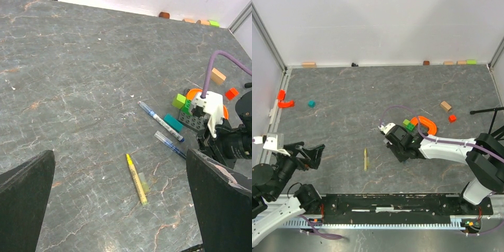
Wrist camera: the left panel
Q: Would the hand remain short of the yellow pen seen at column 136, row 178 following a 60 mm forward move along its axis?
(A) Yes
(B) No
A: A
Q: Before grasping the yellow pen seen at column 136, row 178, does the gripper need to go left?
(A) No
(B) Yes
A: A
